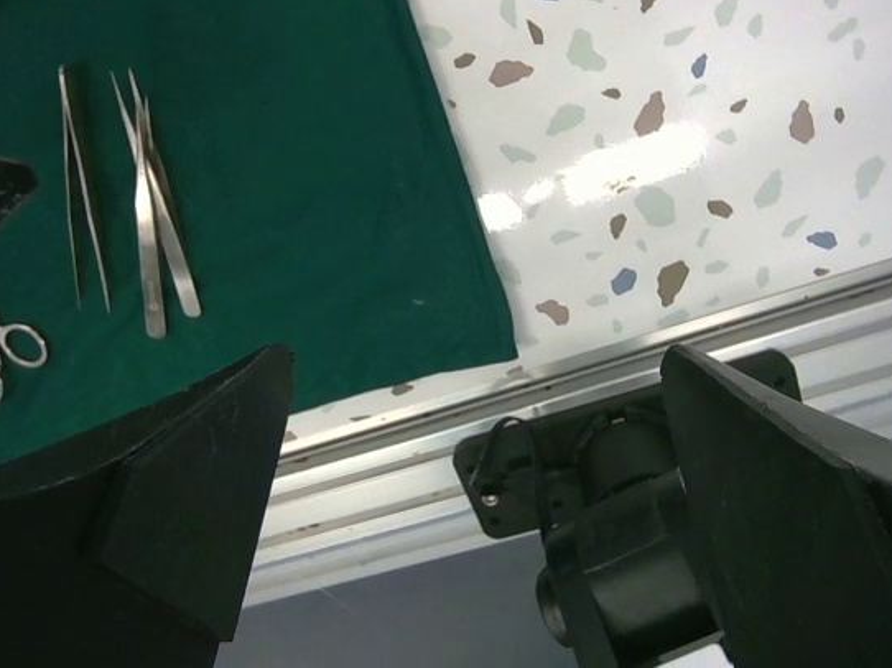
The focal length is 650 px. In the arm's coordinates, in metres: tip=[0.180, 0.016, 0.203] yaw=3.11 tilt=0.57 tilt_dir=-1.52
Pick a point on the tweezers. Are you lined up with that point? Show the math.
Tweezers: at (71, 148)
Where the gripper would land: (499, 201)
Offset right in the picture ≈ -0.220 m
Offset up in the picture ≈ 0.026 m
Picture right, in the arm's axes = (cos(yaw), sin(yaw)) = (cos(3.11), sin(3.11)) = (-1.000, 0.032)
Picture up, in the arm's axes = (-sin(yaw), cos(yaw)) = (-0.032, -1.000)
Move = offset right × picture right + offset up × picture up = -0.220 × (-1.000, 0.032) + 0.026 × (-0.032, -1.000) = (0.219, -0.033) m
New position = tip + move = (0.180, 0.016) + (0.219, -0.033) = (0.399, -0.017) m
Length of the move = √(0.219² + (-0.033)²) = 0.221 m
Lined up (within 0.02 m)? 0.221 ≥ 0.02, so no
